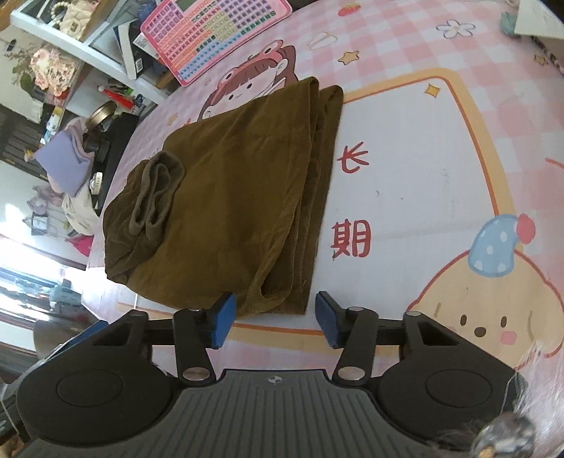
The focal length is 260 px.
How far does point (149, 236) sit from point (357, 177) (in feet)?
0.801

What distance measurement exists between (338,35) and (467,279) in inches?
12.08

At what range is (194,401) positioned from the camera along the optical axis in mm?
46

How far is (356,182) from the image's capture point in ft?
0.587

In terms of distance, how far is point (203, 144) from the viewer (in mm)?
306

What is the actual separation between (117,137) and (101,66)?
271 mm

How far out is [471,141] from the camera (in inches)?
5.09

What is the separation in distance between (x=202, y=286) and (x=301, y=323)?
0.341ft

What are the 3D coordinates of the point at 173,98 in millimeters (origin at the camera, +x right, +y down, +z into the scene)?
(-250, -346, 569)

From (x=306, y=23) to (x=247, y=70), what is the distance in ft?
0.410

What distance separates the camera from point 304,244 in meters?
0.179

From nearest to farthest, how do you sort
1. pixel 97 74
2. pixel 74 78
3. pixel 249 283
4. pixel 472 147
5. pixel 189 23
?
pixel 472 147, pixel 249 283, pixel 189 23, pixel 74 78, pixel 97 74

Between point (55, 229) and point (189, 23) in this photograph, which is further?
point (55, 229)

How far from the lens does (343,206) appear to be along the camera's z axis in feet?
0.589

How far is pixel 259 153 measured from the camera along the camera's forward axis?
22.9cm

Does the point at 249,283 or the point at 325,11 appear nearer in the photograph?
the point at 249,283

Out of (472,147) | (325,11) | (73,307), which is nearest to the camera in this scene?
(472,147)

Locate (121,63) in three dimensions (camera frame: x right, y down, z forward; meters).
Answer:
(-0.413, -0.469, 0.515)

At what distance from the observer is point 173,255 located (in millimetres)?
275

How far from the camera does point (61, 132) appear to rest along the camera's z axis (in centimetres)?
62.4

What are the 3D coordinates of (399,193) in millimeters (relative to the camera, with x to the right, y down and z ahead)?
(82, -27, 155)

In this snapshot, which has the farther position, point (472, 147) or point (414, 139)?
point (414, 139)

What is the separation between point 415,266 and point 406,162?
71 mm
